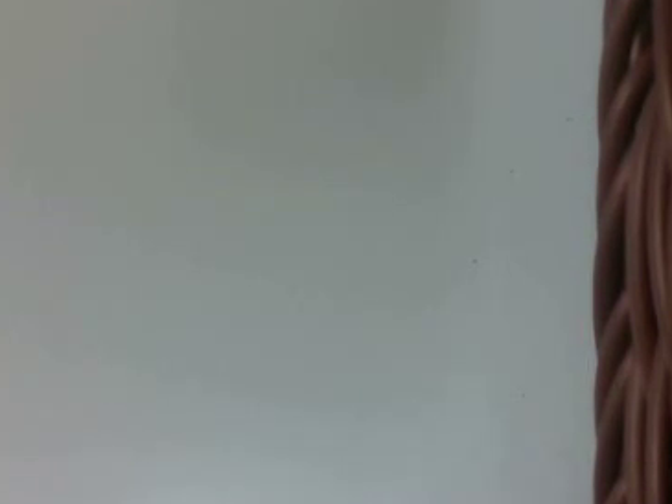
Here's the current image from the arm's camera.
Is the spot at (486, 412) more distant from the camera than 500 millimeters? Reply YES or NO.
NO.
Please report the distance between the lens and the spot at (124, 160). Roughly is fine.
32 centimeters.
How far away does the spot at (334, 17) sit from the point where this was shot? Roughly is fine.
34 centimeters.
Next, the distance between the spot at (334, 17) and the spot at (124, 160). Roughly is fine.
8 centimeters.
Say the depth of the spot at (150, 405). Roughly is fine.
33 centimeters.
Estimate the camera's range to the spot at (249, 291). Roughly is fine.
34 centimeters.
